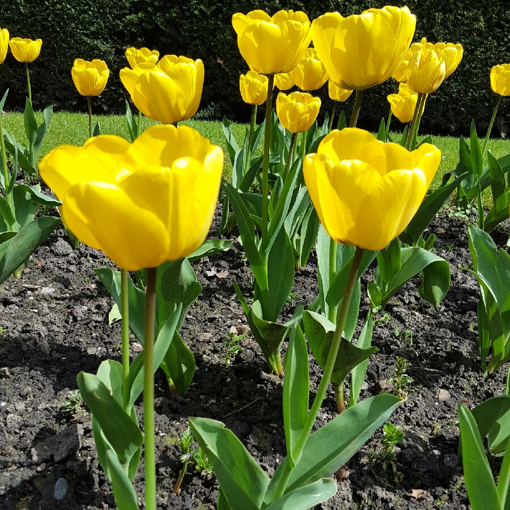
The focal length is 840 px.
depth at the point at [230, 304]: 39.7 in
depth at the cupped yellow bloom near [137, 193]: 17.3 in
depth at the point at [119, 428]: 22.3 in
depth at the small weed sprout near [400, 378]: 33.0 in
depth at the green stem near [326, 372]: 21.1 in
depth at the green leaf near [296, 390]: 22.4 in
